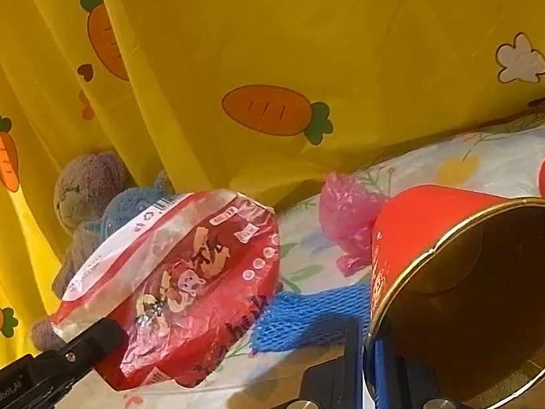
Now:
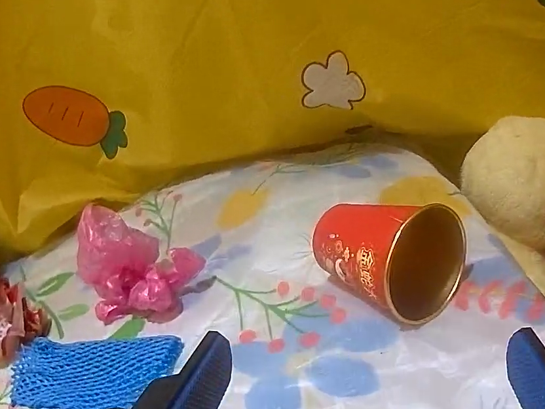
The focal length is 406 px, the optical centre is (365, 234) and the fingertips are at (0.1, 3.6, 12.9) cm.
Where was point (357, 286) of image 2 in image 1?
out of view
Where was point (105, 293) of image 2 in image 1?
[350, 247]
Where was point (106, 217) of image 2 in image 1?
[348, 182]
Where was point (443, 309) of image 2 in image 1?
out of view
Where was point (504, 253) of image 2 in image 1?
out of view
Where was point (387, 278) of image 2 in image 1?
out of view
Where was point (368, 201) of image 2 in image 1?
out of view
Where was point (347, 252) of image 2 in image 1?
out of view
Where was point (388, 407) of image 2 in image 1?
out of view
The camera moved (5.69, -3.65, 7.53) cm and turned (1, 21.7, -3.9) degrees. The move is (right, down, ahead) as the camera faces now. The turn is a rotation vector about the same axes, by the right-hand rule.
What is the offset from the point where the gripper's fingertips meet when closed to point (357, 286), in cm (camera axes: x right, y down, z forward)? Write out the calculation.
In image 1: out of view, so can't triangulate
Depth by eye ≈ 24.5 cm
Right of the camera = (x - centre x) × depth / focal length = (357 - 365) × 24.5 / 406 = -0.5 cm
Down from the camera = (y - centre y) × depth / focal length = (286 - 234) × 24.5 / 406 = 3.1 cm
From the fingertips = (right, down, depth) - fingertips = (-0.5, 3.1, 24.5) - (0.1, 3.6, 12.9) = (-0.6, -0.5, 11.6) cm
Between the fingers? no
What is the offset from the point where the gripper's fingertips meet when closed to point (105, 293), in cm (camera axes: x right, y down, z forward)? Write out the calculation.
In image 1: (350, 247)
Lens distortion: too large to triangulate
Depth by eye ≈ 28.2 cm
Right of the camera ≈ -21.5 cm
Down from the camera ≈ 4.9 cm
From the fingertips = (right, down, depth) - fingertips = (-21.5, 4.9, 28.2) - (0.1, 3.6, 12.9) = (-21.6, 1.3, 15.3) cm
Between the fingers? no
